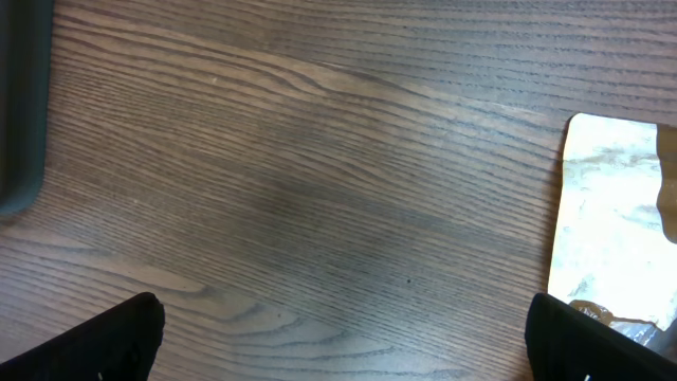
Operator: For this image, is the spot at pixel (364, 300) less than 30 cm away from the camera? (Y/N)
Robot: Y
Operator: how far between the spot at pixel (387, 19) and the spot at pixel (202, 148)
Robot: Somewhere around 14.3 cm.
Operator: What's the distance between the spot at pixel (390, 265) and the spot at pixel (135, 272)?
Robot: That's roughly 18.6 cm.
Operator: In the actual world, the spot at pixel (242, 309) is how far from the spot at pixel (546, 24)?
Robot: Best guess: 25.8 cm.
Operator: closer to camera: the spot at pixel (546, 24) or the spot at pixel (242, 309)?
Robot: The closer one is the spot at pixel (546, 24).
